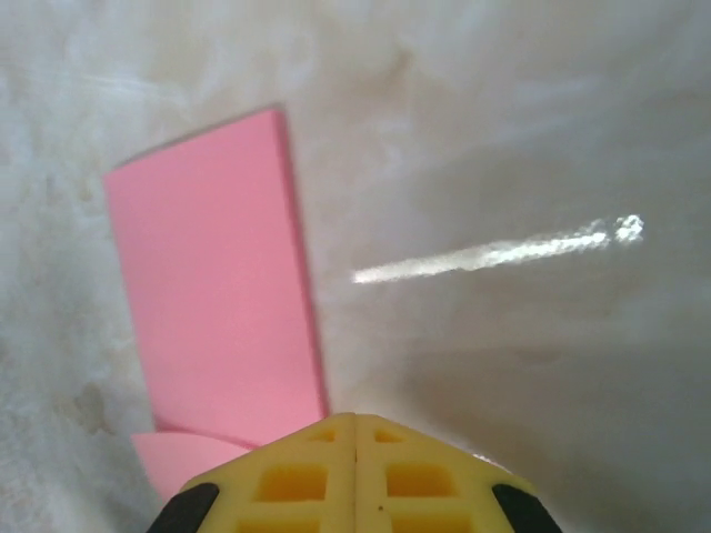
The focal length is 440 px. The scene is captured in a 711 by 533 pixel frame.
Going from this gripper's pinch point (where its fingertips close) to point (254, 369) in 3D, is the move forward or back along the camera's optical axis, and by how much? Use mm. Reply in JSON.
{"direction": "forward", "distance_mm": 42}

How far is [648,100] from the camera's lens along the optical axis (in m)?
0.07

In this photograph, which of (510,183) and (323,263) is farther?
(323,263)

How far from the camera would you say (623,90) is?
69 mm

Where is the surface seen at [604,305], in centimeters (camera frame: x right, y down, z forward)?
(4.3, 0.6, 7.5)

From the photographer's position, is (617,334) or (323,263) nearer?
(617,334)

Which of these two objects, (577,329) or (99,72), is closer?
(577,329)

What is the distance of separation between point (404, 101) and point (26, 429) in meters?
0.34

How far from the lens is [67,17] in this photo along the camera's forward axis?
17.1 centimetres

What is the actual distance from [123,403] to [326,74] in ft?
0.56

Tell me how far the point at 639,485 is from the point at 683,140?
5.9cm

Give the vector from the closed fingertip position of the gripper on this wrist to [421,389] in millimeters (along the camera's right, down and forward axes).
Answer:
(14, -8, 7)

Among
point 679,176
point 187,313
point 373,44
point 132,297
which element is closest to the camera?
point 679,176

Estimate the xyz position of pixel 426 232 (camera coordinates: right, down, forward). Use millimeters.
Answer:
(15, -8, 94)

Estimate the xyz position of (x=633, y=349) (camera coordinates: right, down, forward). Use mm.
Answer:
(47, 13, 74)

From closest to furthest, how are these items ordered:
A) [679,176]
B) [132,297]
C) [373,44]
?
[679,176] → [373,44] → [132,297]

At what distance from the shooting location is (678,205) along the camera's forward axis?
67 millimetres

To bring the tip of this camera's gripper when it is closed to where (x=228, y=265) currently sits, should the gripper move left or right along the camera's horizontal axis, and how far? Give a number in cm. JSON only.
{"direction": "left", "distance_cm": 4.0}

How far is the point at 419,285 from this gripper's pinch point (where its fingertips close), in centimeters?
3.5

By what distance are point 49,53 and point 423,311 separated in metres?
0.20

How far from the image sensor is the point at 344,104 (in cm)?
10.1

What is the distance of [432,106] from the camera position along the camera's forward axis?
8.9 cm

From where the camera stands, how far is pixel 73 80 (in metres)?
0.18

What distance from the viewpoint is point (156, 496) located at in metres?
0.19

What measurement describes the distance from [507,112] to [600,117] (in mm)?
16

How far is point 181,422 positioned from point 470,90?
0.15m

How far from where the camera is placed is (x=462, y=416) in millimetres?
95
